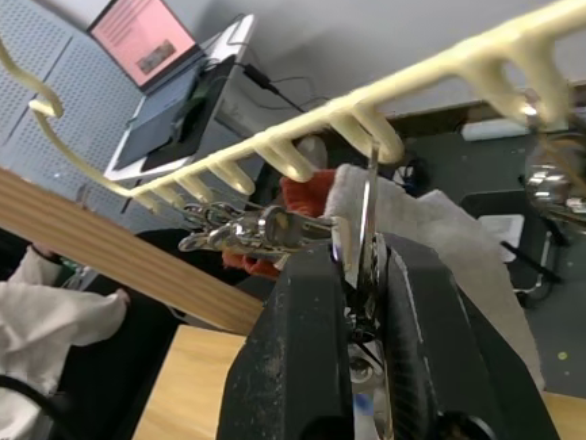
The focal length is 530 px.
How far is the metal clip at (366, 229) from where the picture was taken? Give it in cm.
10.2
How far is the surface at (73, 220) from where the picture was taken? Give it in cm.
51.6
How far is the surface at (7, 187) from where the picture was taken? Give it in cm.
48.3
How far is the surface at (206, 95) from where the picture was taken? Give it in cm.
114.1
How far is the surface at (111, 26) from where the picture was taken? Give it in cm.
137.7
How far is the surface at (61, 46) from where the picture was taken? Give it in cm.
159.8
